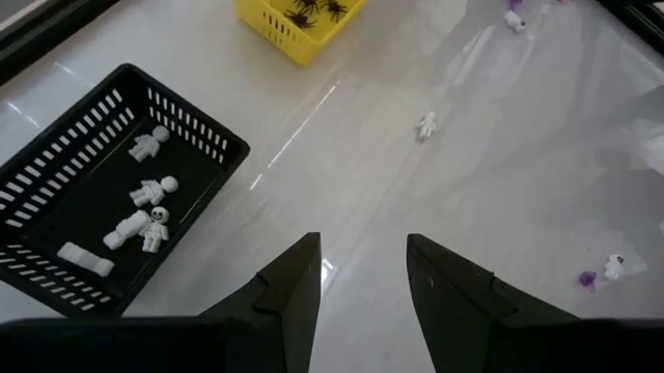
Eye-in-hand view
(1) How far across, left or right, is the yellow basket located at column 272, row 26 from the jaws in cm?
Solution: left: 7.2 cm
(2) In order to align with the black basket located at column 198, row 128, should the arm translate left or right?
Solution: left
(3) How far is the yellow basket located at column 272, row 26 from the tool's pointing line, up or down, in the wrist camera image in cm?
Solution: up: 9.4 cm
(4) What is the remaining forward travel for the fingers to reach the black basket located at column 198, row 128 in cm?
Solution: approx. 17.1 cm
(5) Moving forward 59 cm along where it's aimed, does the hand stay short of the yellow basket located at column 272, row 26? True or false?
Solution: false
